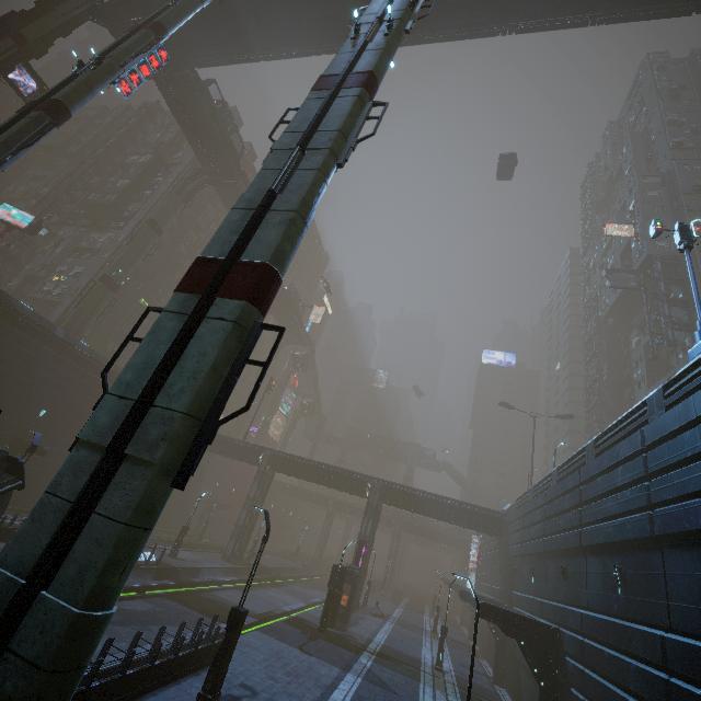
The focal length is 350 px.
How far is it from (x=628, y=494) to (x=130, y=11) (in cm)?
5174

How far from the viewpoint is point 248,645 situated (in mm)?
16641

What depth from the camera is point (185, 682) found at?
11703mm

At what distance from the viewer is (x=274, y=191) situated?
9.12 m

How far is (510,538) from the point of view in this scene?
98.3 feet

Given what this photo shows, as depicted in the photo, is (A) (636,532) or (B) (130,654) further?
(A) (636,532)

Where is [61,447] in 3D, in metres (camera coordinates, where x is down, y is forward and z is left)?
(8.79, 31.80, 26.18)

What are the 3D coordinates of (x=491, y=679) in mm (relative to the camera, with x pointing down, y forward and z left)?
(24225, 25797, -10359)

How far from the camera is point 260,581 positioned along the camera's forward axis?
37.3m

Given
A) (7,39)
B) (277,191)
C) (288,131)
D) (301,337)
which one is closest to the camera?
(277,191)

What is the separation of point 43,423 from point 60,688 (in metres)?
34.3

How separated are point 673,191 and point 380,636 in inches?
2243

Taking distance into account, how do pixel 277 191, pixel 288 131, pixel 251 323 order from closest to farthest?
pixel 251 323 → pixel 277 191 → pixel 288 131

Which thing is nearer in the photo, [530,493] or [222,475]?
[530,493]

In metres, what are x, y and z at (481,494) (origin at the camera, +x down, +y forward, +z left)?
(32.03, 77.94, -29.10)

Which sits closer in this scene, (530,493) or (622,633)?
(622,633)

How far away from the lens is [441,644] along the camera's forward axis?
23719 millimetres

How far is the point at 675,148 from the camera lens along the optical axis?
147 feet

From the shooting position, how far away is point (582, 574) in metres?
15.6

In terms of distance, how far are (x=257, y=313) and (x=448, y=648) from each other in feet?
125

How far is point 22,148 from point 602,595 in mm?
30129

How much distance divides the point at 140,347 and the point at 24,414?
31.6 meters

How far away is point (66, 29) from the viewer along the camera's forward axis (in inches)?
1171
